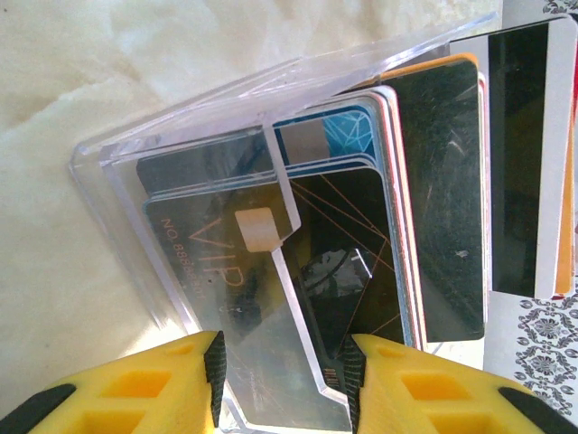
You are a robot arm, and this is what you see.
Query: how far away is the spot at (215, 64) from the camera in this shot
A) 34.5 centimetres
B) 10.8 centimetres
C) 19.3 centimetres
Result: B
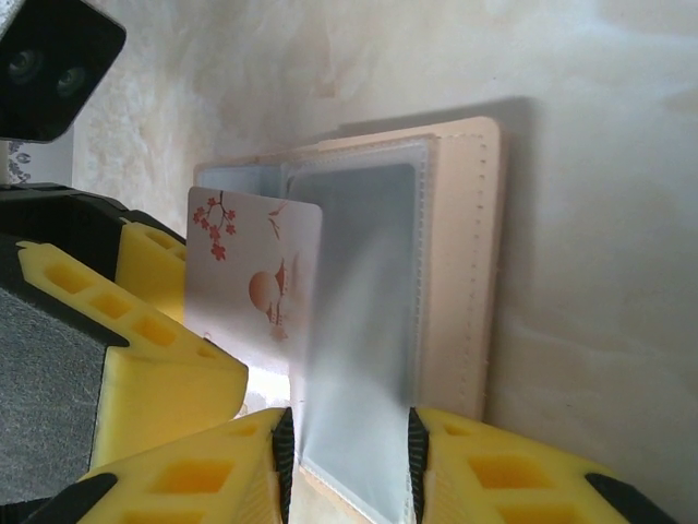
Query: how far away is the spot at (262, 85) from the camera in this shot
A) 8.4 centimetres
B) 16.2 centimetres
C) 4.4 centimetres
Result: B
